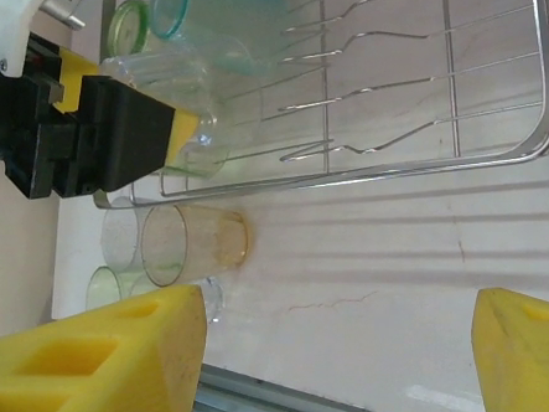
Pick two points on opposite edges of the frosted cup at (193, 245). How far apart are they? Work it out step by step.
Real span ≈ 9.6 cm
Edges: (141, 245), (249, 245)
Span in pixels = 249 - 141 = 108 px
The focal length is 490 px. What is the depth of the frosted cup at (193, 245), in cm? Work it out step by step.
Depth = focal length × real span / span in pixels = 490 × 9.6 / 108 = 43.6 cm
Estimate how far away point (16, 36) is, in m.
0.23
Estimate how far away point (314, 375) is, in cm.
39.5
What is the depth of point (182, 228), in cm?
40.4
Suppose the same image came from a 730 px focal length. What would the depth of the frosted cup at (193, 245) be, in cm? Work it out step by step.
Depth = focal length × real span / span in pixels = 730 × 9.6 / 108 = 64.9 cm
